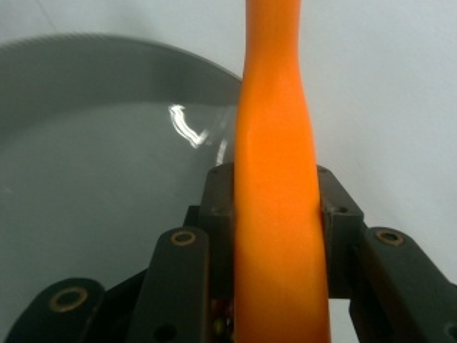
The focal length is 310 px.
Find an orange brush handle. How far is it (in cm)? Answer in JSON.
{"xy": [280, 289], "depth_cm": 7.3}
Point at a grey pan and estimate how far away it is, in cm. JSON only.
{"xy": [84, 119], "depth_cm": 16.6}
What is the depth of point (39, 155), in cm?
15.8
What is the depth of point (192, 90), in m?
0.172
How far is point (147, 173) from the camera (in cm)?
15.6
